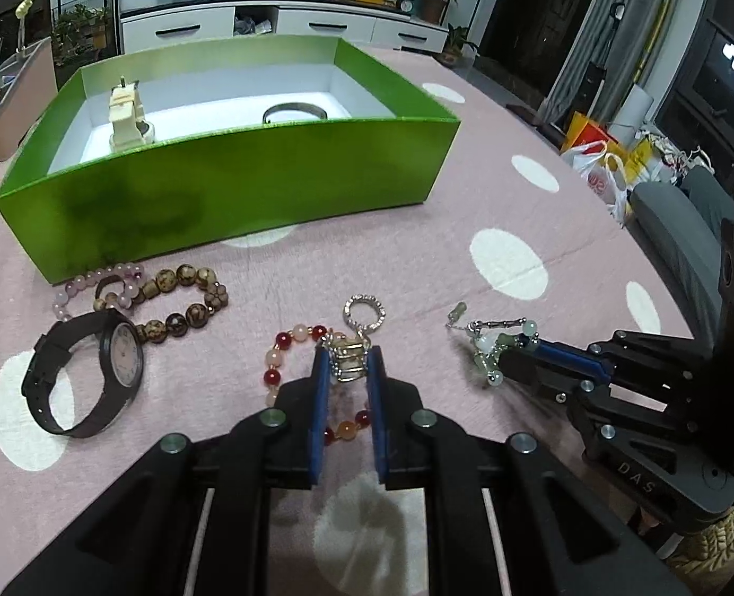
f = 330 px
how far away is point (394,161) from the camera in this shot
A rough figure will do. -> Estimated at 19 centimetres.
How far is point (105,463) from where the picture was taken? A rough figure will do. -> I'd say 10 centimetres.
I want to know how far point (275,411) is from the camera. A rough figure will do. -> Roughly 8 centimetres.
Seen from the camera, which is farther off, point (393,524) or point (311,406)? -> Point (393,524), I'd say.
whats closer to the camera point (360,64) or point (499,115) -> Point (360,64) is the nearer one.
For the log: distance between point (499,115) and point (105,463)? A rough figure will do. -> They're about 59 centimetres apart.
